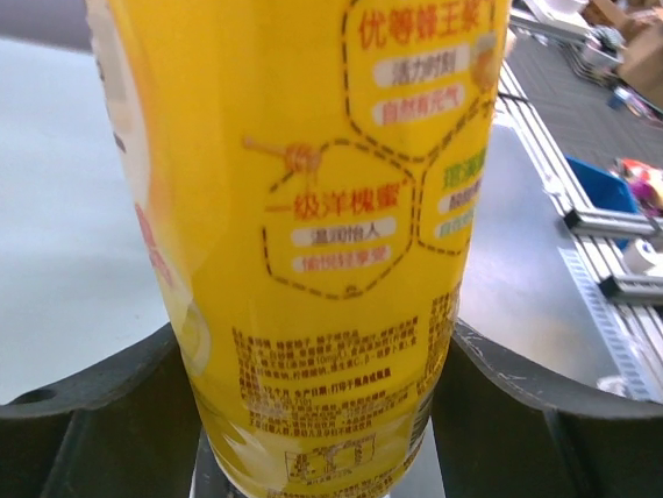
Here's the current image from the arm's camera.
Query: Say which is more distant from the camera: the spot at pixel <600, 172> or the spot at pixel <266, 272>.
Result: The spot at pixel <600, 172>
Query: So how far away from us is the spot at pixel <571, 276> in this picture? Give it in millimeters.
Result: 641 millimetres
Query: What depth would a depth sensor at the camera report for the spot at pixel <86, 338>? Give it in millimeters.
Result: 386 millimetres
